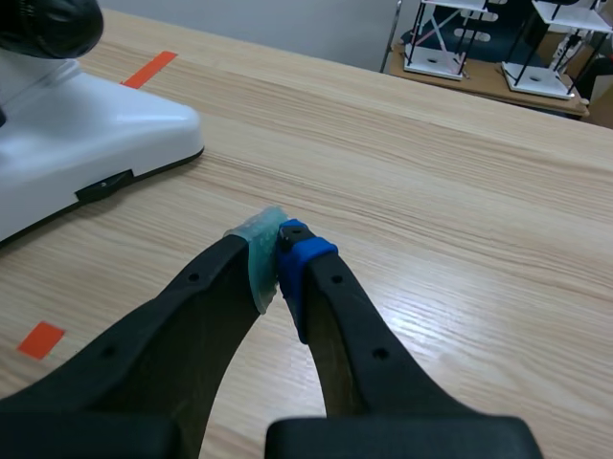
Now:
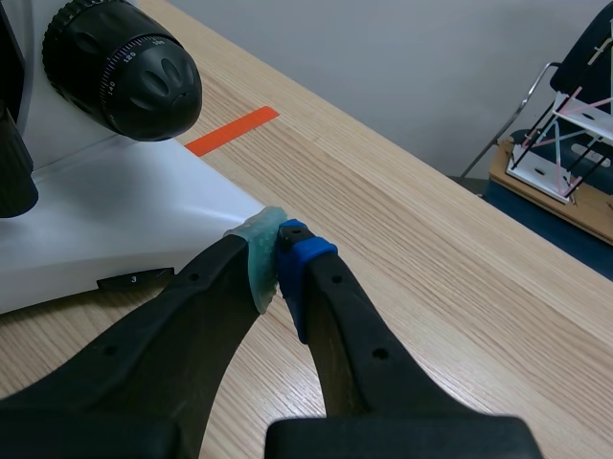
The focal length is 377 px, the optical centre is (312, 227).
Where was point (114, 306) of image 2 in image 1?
[96, 215]
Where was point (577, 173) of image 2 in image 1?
[461, 51]
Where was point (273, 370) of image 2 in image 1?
[236, 216]
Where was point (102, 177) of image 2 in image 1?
[46, 110]
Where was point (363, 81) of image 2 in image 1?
[254, 32]
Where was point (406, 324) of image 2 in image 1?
[327, 162]
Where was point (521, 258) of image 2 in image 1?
[405, 99]
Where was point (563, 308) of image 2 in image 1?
[444, 121]
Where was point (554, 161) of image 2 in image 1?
[440, 48]
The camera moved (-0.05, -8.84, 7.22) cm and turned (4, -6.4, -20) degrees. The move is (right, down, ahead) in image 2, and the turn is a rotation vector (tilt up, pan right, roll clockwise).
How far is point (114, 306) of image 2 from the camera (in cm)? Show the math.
Match in image 1: (96, 215)
Lens distortion: small
With the camera's turn undone = (96, 215) rotated by (-4, 6.4, 20) degrees = (161, 179)
Shift in y = 179 - 306 = -127 px
Pixels from centre = 179 - 227 = -48 px
Depth = (focal length * move down - pixels from centre * move ahead) / shift = (377 * (-8.84) - (-48) * 7.22) / (-127) = (-3332.68 - (-346.56)) / (-127) = -2986.12 / (-127) = 23.5 cm
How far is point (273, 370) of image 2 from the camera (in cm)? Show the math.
Match in image 1: (236, 216)
Lens distortion: small
With the camera's turn undone = (236, 216) rotated by (-4, 6.4, 20) degrees = (282, 224)
Shift in y = 224 - 370 = -146 px
Pixels from centre = 224 - 227 = -3 px
Depth = (focal length * move down - pixels from centre * move ahead) / shift = (377 * (-8.84) - (-3) * 7.22) / (-146) = (-3332.68 - (-21.66)) / (-146) = -3311.02 / (-146) = 22.7 cm
